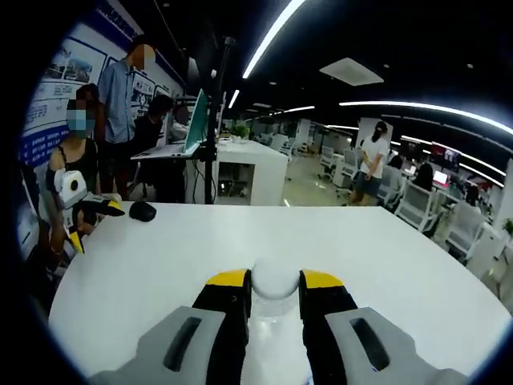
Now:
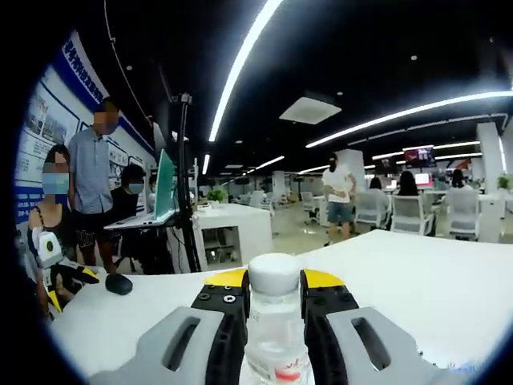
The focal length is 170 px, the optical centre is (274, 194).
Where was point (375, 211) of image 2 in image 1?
[387, 188]
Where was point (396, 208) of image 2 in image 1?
[407, 193]
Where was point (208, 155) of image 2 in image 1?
[237, 90]
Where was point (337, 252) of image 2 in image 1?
[339, 215]
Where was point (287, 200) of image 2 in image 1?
[307, 149]
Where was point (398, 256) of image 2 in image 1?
[389, 239]
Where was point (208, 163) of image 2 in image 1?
[236, 97]
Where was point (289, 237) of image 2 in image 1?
[300, 185]
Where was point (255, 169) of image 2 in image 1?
[282, 112]
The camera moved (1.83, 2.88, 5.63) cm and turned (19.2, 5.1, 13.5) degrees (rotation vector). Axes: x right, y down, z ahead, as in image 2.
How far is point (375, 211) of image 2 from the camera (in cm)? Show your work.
In image 1: (387, 188)
Lens distortion: too large to triangulate
Depth ≈ 271.5 cm
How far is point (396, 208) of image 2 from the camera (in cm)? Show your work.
In image 1: (407, 193)
Lens distortion: too large to triangulate
Depth ≈ 186.5 cm
